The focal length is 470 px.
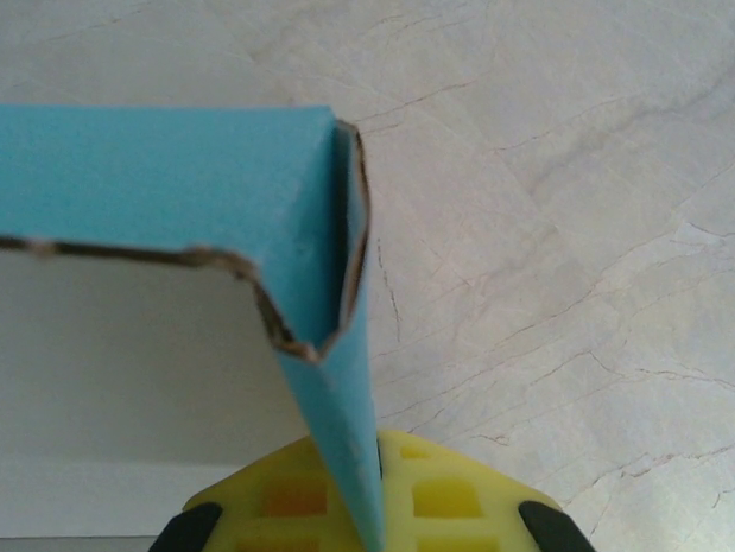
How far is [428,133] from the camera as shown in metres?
0.21

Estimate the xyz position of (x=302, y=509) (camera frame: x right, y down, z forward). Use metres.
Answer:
(-0.010, 0.037, 0.072)

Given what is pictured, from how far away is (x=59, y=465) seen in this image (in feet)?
0.53

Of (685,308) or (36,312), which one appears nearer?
(36,312)

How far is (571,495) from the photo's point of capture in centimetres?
23.6

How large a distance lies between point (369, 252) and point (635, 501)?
0.20 m

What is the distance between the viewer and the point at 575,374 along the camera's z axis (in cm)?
23.5

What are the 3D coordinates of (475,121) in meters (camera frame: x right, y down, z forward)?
(0.050, -0.071, 0.216)

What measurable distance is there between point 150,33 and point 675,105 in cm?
26.3

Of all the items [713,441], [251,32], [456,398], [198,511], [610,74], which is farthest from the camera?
[713,441]

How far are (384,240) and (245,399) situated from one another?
0.283ft

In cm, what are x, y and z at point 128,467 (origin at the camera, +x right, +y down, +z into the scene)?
(-8.7, 7.0, 16.7)

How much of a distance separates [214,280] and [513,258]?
138 mm

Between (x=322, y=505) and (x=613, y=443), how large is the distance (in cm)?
22.5

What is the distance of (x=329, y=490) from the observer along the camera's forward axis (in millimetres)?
71

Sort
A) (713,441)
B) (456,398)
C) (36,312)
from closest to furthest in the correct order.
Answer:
(36,312), (456,398), (713,441)

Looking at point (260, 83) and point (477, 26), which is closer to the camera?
point (260, 83)

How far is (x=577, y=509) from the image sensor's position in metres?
0.24

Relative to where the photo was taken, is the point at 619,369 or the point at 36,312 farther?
the point at 619,369

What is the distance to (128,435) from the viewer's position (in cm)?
16.6

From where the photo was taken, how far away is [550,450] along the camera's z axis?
23.1 cm

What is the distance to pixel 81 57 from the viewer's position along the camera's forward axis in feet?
0.54

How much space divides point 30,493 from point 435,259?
0.580 ft
